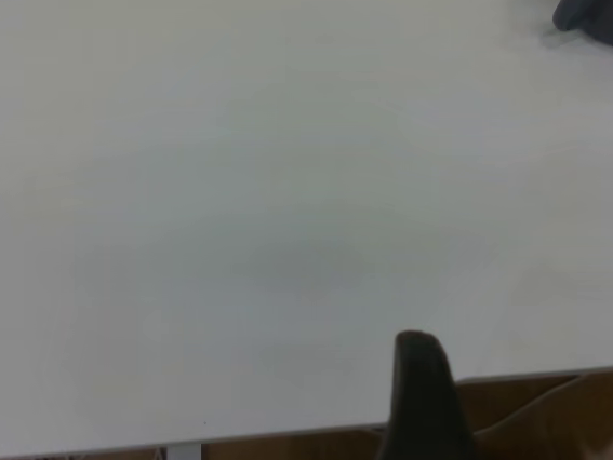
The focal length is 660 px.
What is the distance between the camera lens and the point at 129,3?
61.5 cm

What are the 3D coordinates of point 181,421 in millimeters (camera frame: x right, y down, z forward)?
(-87, 134, 465)

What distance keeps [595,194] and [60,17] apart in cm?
49.0

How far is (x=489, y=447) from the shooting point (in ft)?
4.153

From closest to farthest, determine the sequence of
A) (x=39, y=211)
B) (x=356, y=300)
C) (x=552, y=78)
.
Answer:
(x=356, y=300) < (x=39, y=211) < (x=552, y=78)

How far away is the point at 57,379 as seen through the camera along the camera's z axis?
18.82 inches

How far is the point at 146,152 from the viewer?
1.809 feet

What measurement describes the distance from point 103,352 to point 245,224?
142mm

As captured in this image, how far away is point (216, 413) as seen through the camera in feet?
1.531

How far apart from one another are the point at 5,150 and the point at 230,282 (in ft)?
0.737

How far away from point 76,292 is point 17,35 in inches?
10.21

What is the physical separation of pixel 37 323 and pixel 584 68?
493 mm

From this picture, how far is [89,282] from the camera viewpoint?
507 mm

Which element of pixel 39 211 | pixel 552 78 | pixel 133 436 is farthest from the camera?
pixel 552 78

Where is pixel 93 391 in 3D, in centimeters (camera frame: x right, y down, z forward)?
(-15.1, 11.5, 47.4)

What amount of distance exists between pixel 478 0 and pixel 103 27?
0.342m

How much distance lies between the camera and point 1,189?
0.540 m

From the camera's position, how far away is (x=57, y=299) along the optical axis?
502 mm

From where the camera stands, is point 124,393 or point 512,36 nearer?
point 124,393

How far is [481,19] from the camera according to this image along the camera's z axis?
60.0cm

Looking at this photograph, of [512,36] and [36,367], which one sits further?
[512,36]

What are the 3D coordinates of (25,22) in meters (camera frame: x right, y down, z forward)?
(-0.256, -0.190, 0.609)

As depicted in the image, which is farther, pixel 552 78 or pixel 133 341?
pixel 552 78
